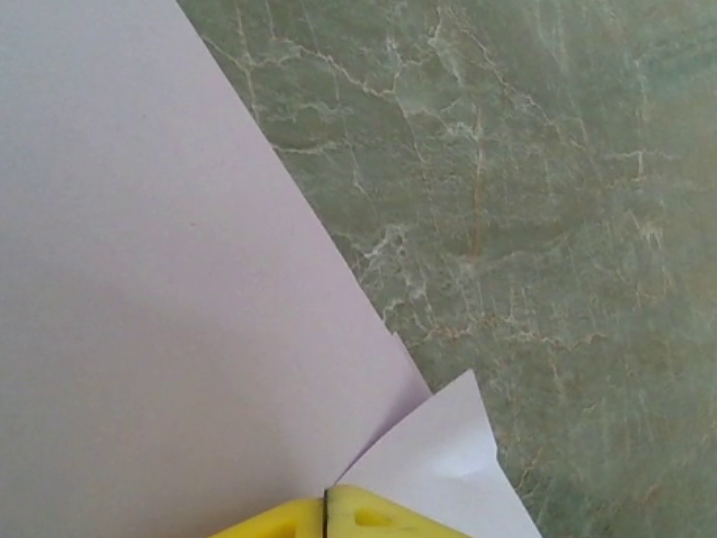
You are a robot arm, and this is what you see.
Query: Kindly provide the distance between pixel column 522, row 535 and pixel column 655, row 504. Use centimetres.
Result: Best guess: 9.7cm.
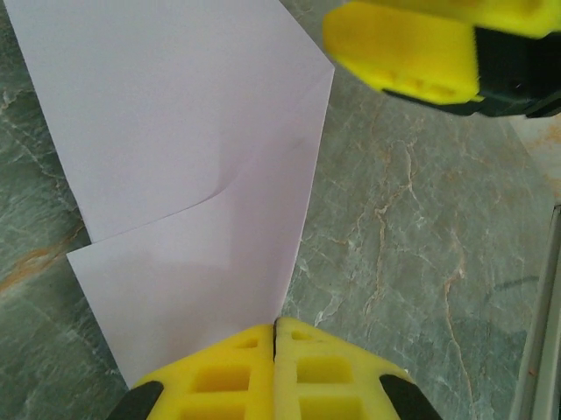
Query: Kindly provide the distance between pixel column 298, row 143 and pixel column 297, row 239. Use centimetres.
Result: Best guess: 5.2cm.
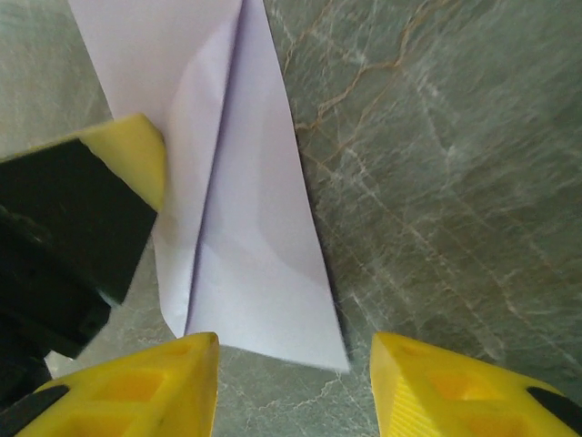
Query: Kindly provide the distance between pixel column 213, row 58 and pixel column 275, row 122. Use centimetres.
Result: Best guess: 3.4cm.
